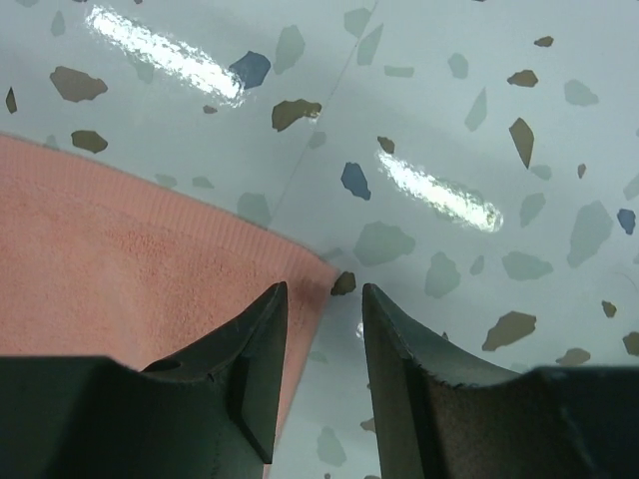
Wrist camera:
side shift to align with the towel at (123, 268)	3.3 inches left
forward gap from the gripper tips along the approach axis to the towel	0.6 inches
